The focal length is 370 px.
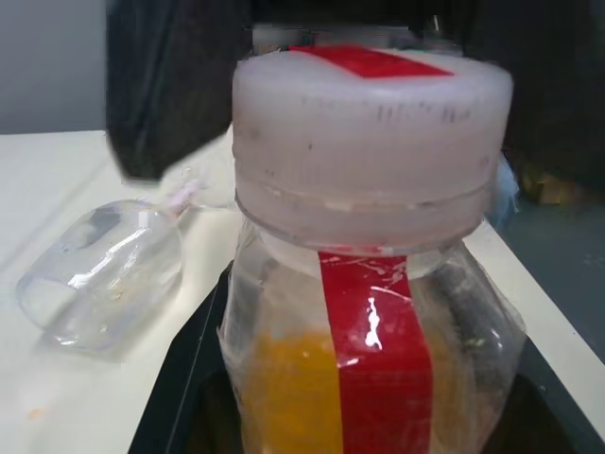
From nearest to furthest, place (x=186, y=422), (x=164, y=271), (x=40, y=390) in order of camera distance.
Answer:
(x=186, y=422)
(x=40, y=390)
(x=164, y=271)

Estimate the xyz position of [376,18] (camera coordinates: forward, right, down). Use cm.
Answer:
(8.2, 1.6, -4.7)

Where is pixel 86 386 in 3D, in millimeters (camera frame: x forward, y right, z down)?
(202, -120, 86)

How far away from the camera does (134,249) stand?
23.8 centimetres

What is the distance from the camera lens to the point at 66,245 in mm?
214

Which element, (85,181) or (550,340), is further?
(85,181)

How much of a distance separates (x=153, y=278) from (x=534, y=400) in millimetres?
240

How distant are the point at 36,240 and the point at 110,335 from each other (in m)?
0.160

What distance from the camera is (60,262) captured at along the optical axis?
8.22 inches

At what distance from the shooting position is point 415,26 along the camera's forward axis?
0.266 ft

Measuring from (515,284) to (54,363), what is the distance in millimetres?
301

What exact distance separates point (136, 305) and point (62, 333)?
4.4cm

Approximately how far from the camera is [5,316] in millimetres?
245

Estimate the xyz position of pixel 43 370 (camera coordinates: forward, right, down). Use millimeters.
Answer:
(210, -151, 81)

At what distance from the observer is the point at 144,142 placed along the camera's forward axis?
6.0cm

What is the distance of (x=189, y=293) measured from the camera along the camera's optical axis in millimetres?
258

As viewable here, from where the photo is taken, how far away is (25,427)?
0.184 m

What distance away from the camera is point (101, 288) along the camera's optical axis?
0.735 feet

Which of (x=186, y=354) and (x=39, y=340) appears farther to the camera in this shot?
(x=39, y=340)

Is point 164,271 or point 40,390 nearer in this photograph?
point 40,390

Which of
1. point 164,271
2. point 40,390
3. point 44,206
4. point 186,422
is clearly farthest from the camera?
point 44,206

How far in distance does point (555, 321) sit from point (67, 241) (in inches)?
11.93
